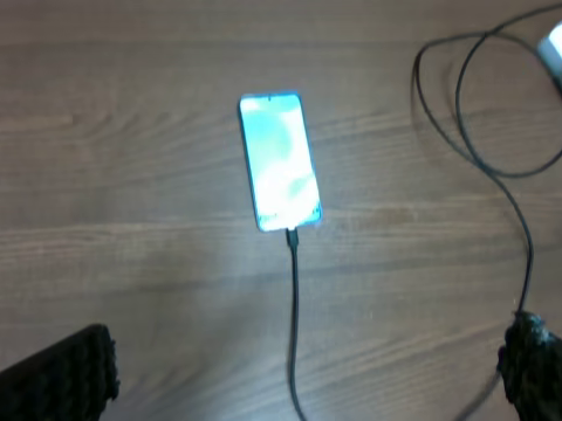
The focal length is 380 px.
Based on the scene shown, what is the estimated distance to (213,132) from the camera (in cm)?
44.8

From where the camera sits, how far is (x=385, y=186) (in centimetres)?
47.1

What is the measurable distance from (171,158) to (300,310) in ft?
0.746

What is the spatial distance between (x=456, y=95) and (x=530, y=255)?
23.5 cm

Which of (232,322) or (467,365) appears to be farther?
(467,365)

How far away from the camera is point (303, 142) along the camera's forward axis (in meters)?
0.453

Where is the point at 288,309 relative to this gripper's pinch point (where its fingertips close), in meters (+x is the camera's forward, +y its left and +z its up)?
(0.340, -0.006, -0.079)

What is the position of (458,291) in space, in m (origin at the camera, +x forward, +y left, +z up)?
(0.468, -0.224, -0.103)

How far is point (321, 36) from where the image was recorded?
484 mm

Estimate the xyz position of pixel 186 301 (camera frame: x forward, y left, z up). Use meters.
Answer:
(0.420, 0.103, -0.099)

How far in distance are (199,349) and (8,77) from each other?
0.361m

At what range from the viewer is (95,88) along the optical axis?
0.435 metres

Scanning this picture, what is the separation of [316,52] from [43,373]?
479 mm

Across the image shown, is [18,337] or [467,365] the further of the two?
[467,365]

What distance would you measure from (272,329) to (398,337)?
15.4 cm

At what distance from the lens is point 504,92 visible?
0.514 meters

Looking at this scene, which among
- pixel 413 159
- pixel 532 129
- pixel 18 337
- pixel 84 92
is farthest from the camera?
pixel 532 129

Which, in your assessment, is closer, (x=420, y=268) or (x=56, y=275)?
(x=56, y=275)

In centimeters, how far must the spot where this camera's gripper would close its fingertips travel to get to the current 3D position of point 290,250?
34.9

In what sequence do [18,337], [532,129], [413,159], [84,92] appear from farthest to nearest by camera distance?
[532,129] → [413,159] → [84,92] → [18,337]

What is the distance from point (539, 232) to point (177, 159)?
1.568 feet

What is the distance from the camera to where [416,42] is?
50.3cm

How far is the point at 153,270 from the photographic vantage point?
0.419 metres

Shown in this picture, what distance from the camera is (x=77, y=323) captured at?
40.2cm

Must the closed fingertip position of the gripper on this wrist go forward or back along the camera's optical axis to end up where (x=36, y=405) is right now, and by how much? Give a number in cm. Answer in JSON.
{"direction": "back", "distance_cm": 2.8}

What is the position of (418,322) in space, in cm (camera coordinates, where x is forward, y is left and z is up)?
(45.6, -16.8, -13.7)

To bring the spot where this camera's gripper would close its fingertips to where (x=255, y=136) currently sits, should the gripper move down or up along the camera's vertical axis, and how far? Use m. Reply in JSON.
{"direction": "up", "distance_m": 0.120}
